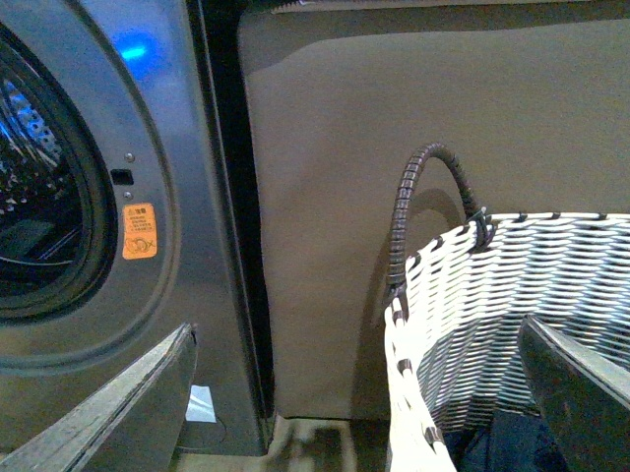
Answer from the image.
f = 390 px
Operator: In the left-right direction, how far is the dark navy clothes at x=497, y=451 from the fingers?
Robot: 18.5 centimeters right
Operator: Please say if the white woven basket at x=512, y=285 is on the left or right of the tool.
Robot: Right
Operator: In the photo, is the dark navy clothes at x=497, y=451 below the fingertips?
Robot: Yes
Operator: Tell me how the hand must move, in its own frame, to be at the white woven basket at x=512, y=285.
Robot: 19.0 centimeters right, 16.6 centimeters down, 24.2 centimeters forward
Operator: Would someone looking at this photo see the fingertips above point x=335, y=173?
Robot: No
